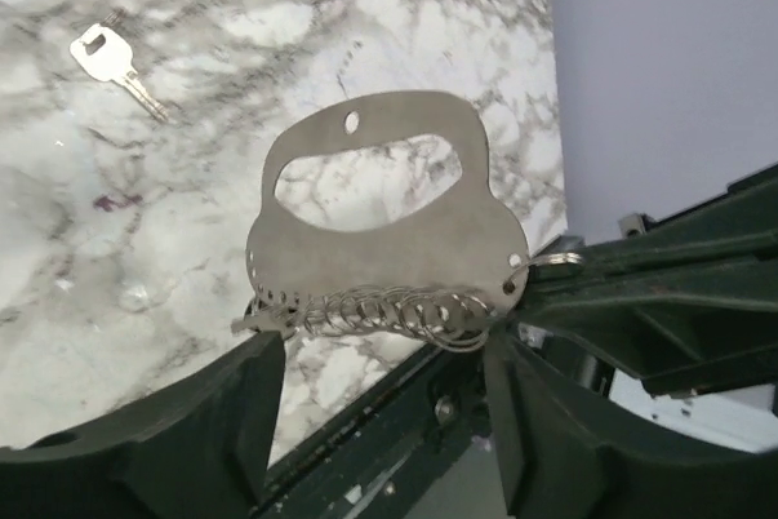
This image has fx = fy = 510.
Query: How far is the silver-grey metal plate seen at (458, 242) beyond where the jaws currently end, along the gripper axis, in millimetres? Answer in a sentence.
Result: The gripper's remaining advance to be level with the silver-grey metal plate seen at (458, 242) is 27 millimetres.
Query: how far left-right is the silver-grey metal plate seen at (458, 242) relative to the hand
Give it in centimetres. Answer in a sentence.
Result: To line the gripper up with the silver-grey metal plate seen at (458, 242), it needs to move 2.3 centimetres right.
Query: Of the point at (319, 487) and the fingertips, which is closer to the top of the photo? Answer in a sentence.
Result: The fingertips are closer to the top edge than the point at (319, 487).
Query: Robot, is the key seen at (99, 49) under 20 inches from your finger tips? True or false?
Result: true
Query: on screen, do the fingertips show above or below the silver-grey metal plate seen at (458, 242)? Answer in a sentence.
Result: The fingertips appear below the silver-grey metal plate seen at (458, 242) in the image.
